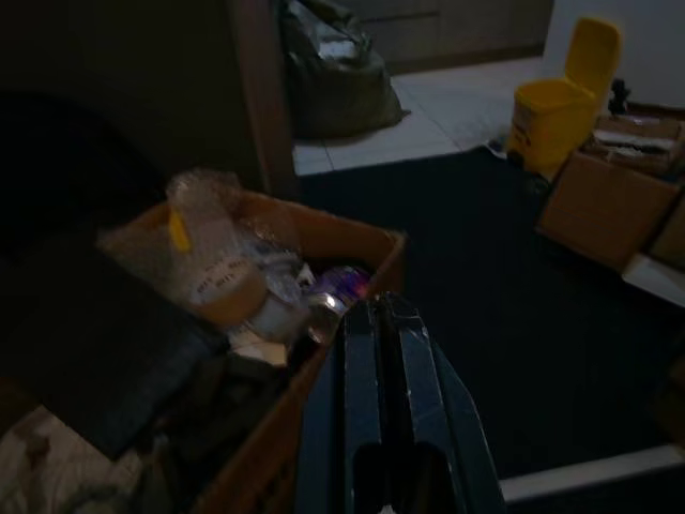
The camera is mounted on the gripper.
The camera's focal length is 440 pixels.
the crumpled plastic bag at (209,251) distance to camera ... 53.0 cm
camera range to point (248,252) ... 52.6 cm
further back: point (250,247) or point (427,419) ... Point (250,247)
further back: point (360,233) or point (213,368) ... Point (360,233)
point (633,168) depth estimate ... 106.3 cm
